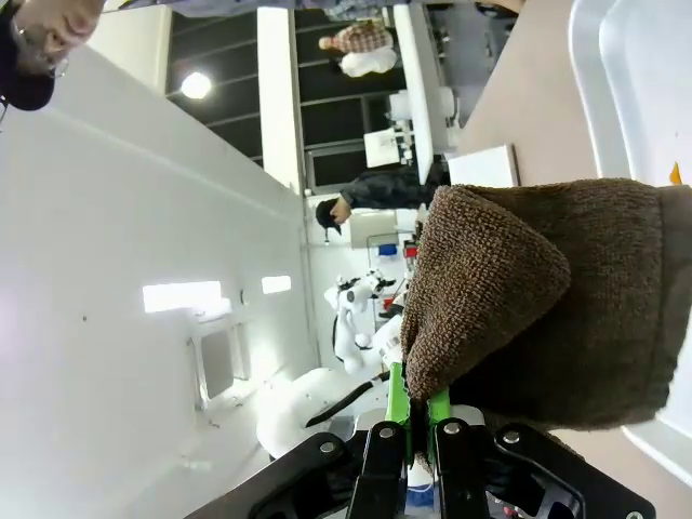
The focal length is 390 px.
**Question:** Which is the more faraway one, the spot at [111, 395] or the cloth at [541, 303]?
**Answer:** spot at [111, 395]

**Question:** Which is the more faraway one, the spot at [610, 362] or the spot at [174, 396]?
**Answer:** spot at [174, 396]

**Question:** In this image, is the spot at [348, 264] over 300cm away from the camera? Reply YES or NO.
**Answer:** YES

**Question:** Of the two, the spot at [290, 350] and the spot at [180, 320], which one is farther back?
**Answer:** spot at [290, 350]

**Question:** The spot at [217, 382] — depth in centimeters? A rough figure will do.
**Answer:** 322

